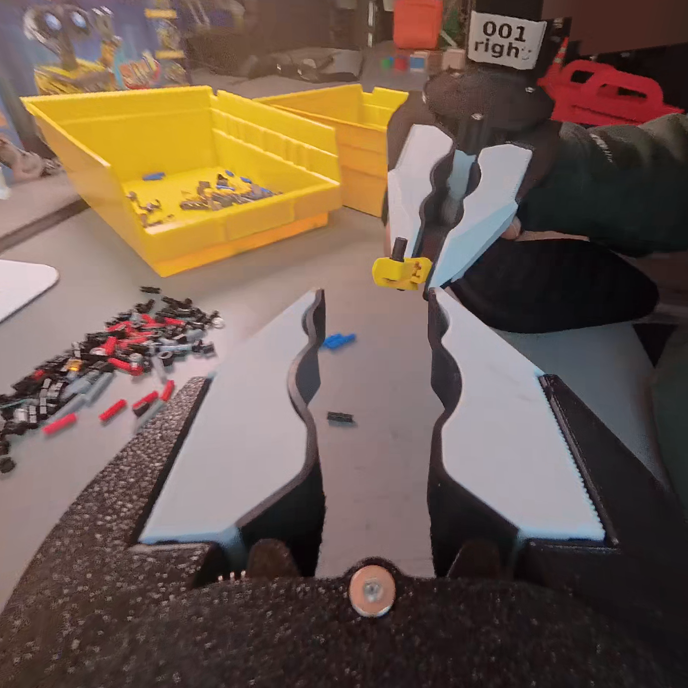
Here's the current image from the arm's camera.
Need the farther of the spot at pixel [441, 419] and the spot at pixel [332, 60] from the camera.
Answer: the spot at pixel [332, 60]
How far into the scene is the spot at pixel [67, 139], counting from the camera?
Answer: 14.7 inches
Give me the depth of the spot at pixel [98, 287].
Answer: 14.6 inches
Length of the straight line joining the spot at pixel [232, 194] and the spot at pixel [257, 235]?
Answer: 5.0 inches
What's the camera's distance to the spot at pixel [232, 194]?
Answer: 19.8 inches
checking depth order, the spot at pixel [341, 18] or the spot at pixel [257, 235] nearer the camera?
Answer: the spot at pixel [257, 235]
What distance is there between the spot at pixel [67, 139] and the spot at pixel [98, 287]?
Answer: 5.2 inches
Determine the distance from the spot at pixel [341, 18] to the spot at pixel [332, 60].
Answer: 157.4 inches
